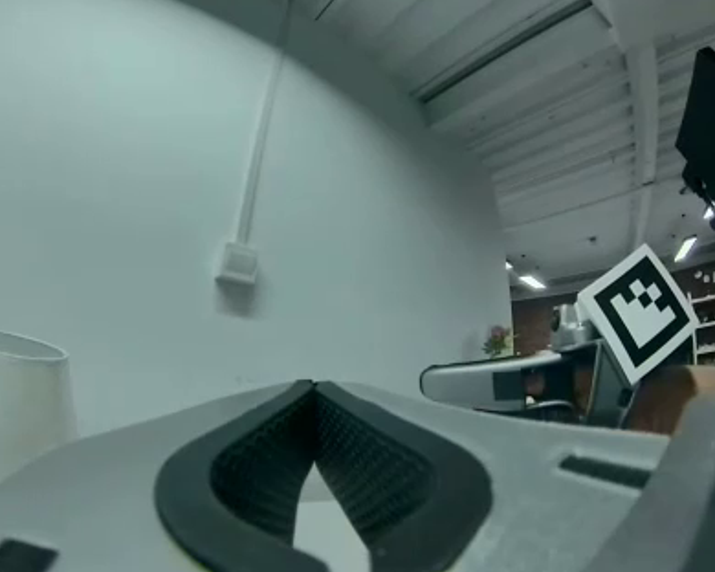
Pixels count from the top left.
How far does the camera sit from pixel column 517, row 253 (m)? Approx. 4.339 m
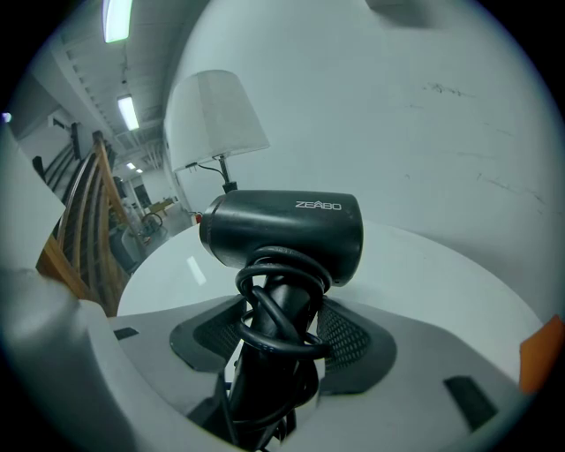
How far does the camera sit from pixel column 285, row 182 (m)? Approx. 0.445 m
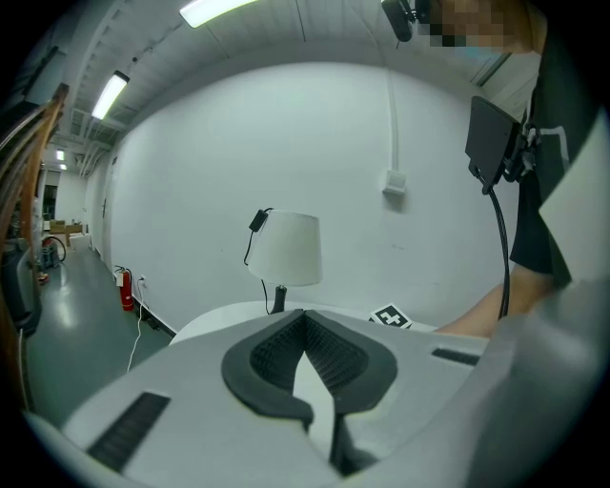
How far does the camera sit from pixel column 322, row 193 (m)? Approx. 0.596 m
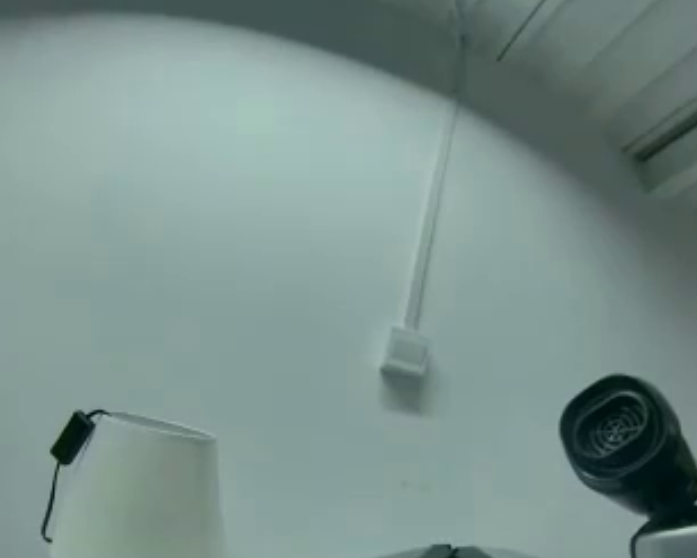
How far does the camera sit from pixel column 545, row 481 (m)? Approx. 0.632 m
